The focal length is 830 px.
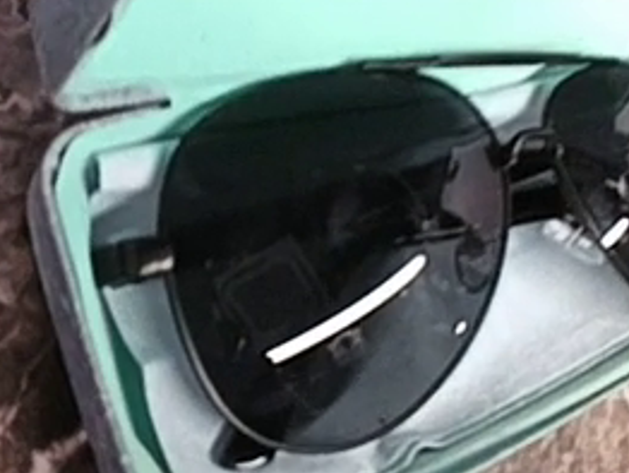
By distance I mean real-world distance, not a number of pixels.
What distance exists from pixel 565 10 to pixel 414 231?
66 mm

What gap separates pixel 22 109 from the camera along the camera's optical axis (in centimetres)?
12.2

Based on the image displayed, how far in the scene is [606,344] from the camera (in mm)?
160

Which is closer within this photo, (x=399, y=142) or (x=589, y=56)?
(x=399, y=142)

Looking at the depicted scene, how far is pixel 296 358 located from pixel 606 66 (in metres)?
0.093

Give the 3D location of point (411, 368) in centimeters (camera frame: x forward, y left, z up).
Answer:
(12.2, -1.5, -2.0)

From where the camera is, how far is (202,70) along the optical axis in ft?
0.379

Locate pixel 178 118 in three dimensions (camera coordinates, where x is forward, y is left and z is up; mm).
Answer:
(115, 19, 17)

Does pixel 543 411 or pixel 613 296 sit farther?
pixel 613 296

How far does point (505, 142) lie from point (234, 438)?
7.3 cm

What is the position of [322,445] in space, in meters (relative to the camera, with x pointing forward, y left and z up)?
(0.116, -0.001, -0.030)

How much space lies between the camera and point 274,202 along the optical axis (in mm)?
114

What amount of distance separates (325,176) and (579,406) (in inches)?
2.81

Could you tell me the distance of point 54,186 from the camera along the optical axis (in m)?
0.105

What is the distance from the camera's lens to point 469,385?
142 millimetres

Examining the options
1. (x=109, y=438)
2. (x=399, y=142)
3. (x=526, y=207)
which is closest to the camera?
(x=109, y=438)

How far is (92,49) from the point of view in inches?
3.46

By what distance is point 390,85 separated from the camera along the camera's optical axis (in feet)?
0.421

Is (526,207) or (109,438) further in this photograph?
(526,207)

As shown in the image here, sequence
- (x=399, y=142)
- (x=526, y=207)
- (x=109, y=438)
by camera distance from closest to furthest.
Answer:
(x=109, y=438)
(x=399, y=142)
(x=526, y=207)

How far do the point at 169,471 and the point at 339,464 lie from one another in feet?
0.090

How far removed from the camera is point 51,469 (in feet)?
0.363

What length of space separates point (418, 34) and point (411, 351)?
0.053 m
